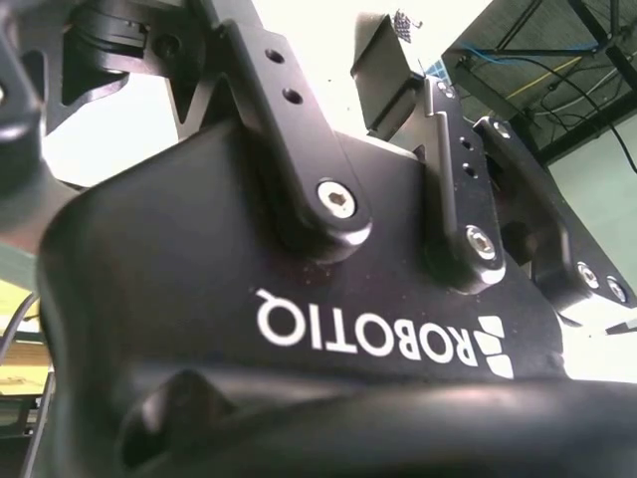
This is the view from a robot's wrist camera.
1. how far behind pixel (459, 348), depth-wise, is pixel (21, 372)?
a: 167 inches
b: 52 inches
c: 93 inches
d: 29 inches
b: 52 inches
2. Tell me whether pixel (330, 139) is closer to the camera than pixel (141, 210).
a: Yes
b: No
b: No
3. How far does pixel (459, 348) sit from pixel (141, 210)?
a: 2 inches
b: 3 inches
b: 3 inches
4. Along the viewing direction, how far away is pixel (357, 315)?
a: 3 inches
b: 6 inches
c: 1 inch
d: 13 inches
a: 3 inches
5. Please verify whether the lens is less than 4 inches from pixel (49, 309).
a: No
b: Yes
b: Yes
6. I need to know if pixel (275, 397) is closer than 3 inches to the camera.
a: Yes
b: No
a: Yes
